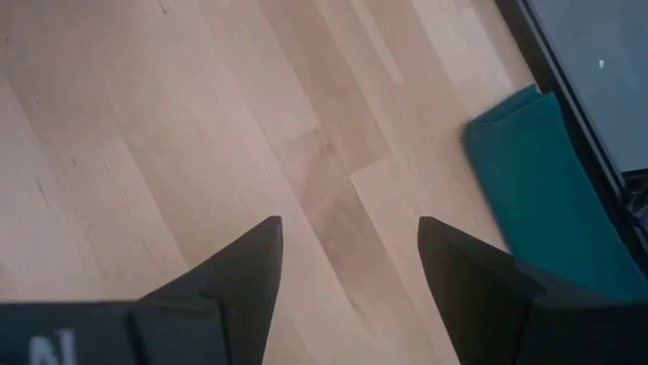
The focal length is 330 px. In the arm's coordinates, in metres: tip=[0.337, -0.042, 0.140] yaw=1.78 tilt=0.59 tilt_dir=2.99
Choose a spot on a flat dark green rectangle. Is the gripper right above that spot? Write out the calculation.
Flat dark green rectangle: at (542, 193)
Going straight down, the gripper lands at: (291, 243)
Error right in the picture: about 0.245 m
Error up in the picture: about 0.048 m
Picture right, in the arm's axes = (cos(yaw), sin(yaw)) = (cos(1.78), sin(1.78)) = (-0.208, 0.978)
Picture up, in the arm's axes = (-sin(yaw), cos(yaw)) = (-0.978, -0.208)
Move = error right * picture right + error up * picture up = 0.245 * (-0.208, 0.978) + 0.048 * (-0.978, -0.208) = (-0.098, 0.230) m
Target = tip + move = (0.337, -0.042) + (-0.098, 0.230) = (0.239, 0.188) m
Length of the move = sqrt((-0.098)^2 + 0.230^2) = 0.250 m
Lined up (within 0.02 m)? 0.250 >= 0.02, so no
